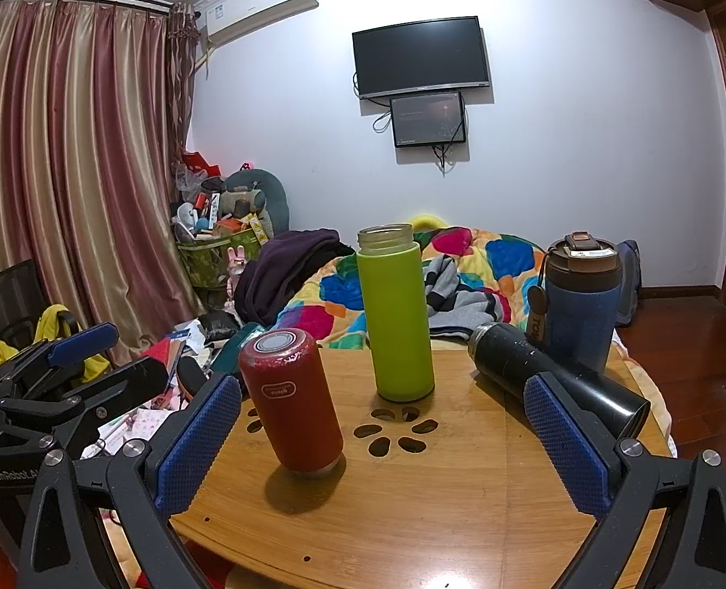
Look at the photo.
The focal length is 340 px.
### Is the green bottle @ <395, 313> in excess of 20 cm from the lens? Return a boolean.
True

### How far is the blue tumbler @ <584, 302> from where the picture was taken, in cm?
Somewhere near 25.9 cm.

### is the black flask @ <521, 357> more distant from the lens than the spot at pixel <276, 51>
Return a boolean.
False

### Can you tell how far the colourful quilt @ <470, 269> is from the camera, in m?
About 0.947 m from the camera.

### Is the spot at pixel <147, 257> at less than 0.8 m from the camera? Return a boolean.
False

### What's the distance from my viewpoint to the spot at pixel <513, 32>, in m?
Depth: 1.336 m.

